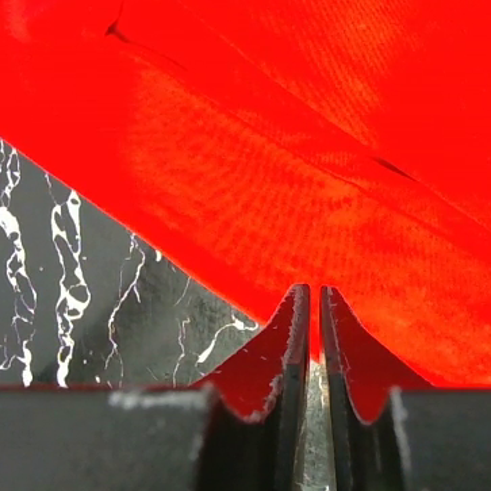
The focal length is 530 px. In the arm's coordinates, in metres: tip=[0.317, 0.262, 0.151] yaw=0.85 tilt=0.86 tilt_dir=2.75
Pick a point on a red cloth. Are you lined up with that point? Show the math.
Red cloth: at (300, 49)
Spot straight below the gripper: (405, 250)
Error right in the image ≈ -0.053 m
Error up in the image ≈ 0.105 m
Image right, in the arm's axes = (cos(yaw), sin(yaw)) = (cos(0.85), sin(0.85)) = (0.660, 0.751)
Image up, in the arm's axes = (-sin(yaw), cos(yaw)) = (-0.751, 0.660)
Move = error right * image right + error up * image up = -0.053 * (0.660, 0.751) + 0.105 * (-0.751, 0.660) = (-0.114, 0.029) m
New position = tip + move = (0.317, 0.262) + (-0.114, 0.029) = (0.203, 0.291) m
Length of the move = sqrt((-0.114)^2 + 0.029^2) = 0.118 m
Lined up (within 0.02 m)? 0.118 >= 0.02, so no
